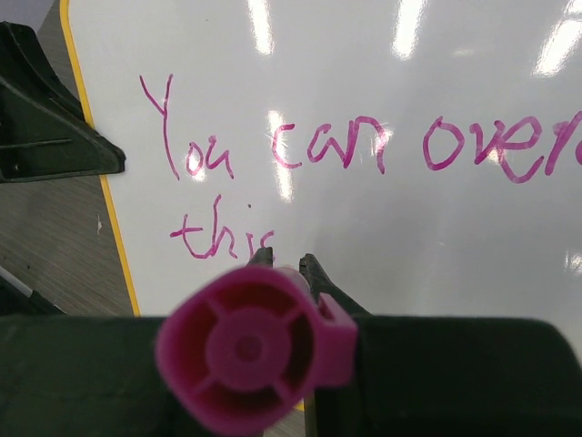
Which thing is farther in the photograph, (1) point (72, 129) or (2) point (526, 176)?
(1) point (72, 129)

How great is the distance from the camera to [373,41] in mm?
151

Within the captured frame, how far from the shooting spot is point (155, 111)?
0.21 metres

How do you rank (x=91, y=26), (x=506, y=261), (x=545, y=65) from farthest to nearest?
(x=91, y=26) > (x=506, y=261) > (x=545, y=65)

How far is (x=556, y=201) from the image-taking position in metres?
0.14

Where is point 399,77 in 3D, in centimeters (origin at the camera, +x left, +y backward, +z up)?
(-4.6, -15.1, 6.0)

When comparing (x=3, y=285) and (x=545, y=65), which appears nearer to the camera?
(x=545, y=65)

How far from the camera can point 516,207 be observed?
0.15 metres

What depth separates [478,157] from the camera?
0.486 feet

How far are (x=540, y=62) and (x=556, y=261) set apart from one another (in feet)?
0.26

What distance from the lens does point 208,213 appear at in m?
0.22

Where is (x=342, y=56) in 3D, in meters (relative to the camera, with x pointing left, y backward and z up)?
(-0.022, -0.158, 0.072)

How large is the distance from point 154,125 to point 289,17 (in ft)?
0.34

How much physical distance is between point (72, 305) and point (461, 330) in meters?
0.44

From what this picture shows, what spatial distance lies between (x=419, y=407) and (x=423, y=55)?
148mm

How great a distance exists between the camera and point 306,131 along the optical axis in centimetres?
17.6

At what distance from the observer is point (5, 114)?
0.726ft
